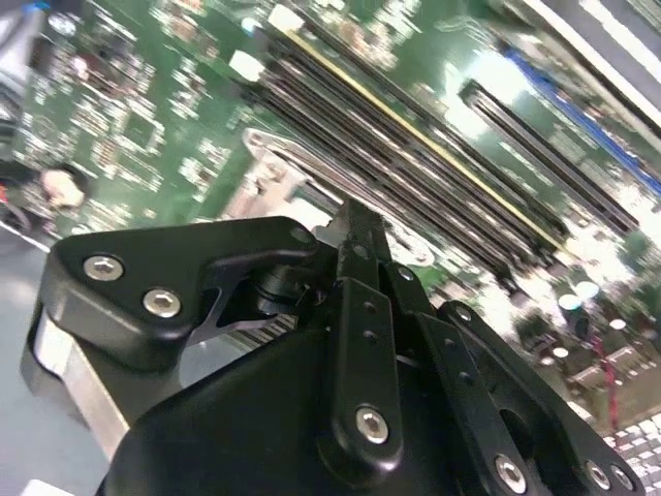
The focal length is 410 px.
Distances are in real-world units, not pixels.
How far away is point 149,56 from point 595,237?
0.676 feet

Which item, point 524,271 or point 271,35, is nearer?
point 271,35

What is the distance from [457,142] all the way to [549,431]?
11.4cm

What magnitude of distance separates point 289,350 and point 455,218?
0.414 feet

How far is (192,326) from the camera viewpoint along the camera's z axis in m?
0.07

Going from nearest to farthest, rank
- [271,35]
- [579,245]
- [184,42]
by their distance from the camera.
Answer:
[271,35] < [184,42] < [579,245]

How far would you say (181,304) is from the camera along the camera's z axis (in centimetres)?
7.3

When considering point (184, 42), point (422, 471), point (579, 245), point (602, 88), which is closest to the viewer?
point (422, 471)

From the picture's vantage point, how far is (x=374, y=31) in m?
0.15

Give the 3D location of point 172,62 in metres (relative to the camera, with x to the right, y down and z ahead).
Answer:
(-0.064, -0.075, 0.166)

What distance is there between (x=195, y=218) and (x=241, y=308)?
112 mm

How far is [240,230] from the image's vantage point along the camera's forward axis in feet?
0.33

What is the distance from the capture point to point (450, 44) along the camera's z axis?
0.15 metres

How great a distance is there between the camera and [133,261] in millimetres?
76

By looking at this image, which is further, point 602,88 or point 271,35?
point 271,35

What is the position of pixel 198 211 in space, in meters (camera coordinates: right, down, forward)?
(-0.064, -0.017, 0.202)

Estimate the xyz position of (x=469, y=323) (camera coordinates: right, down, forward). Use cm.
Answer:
(3.9, 2.2, 11.4)

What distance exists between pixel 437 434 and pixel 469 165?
0.12 metres

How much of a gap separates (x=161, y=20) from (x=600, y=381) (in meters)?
0.26

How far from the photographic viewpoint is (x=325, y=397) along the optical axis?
68mm

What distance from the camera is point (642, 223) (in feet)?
0.57

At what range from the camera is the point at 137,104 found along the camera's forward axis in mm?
177
